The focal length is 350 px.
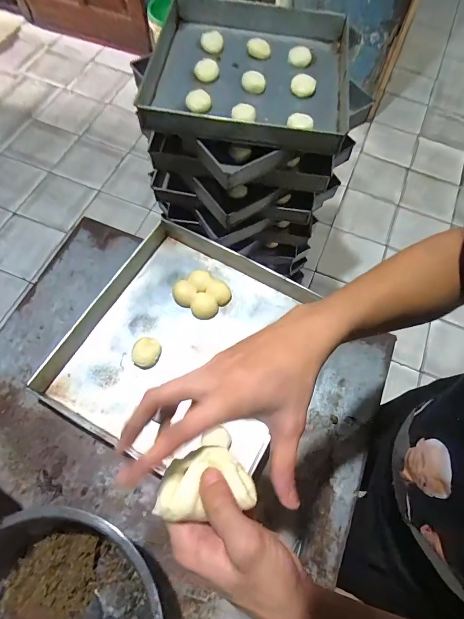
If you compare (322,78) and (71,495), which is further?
(322,78)

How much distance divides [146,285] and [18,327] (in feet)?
0.94

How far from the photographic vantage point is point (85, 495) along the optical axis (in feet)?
2.12

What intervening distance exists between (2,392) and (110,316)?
0.26 metres

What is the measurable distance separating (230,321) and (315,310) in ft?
1.62

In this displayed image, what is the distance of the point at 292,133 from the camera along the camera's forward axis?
0.78 metres

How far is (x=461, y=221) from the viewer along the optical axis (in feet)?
6.68

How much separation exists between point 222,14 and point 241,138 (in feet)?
1.51

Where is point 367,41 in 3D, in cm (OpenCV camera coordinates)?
(84.2, -164.5, 218.7)

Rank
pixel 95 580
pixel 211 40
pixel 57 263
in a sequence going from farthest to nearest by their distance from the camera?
pixel 211 40
pixel 57 263
pixel 95 580

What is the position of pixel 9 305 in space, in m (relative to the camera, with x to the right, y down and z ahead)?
(-1.091, -0.017, 1.766)

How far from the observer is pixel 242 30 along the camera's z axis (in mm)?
1045

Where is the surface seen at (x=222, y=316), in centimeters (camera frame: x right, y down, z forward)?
(-2.1, 1.8, 80.8)

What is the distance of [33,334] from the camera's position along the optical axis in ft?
2.56

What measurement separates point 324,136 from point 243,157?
0.21 m

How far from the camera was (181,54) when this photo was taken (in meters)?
1.02

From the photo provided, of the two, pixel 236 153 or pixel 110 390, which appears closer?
pixel 110 390

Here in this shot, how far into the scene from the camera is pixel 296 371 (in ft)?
0.90

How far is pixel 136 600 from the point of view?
0.57 metres

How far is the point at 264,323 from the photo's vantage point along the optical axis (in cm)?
81.6

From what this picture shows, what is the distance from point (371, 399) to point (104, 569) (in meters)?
0.59

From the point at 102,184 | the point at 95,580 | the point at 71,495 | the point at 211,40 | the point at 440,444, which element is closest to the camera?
the point at 440,444

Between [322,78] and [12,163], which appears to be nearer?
[322,78]
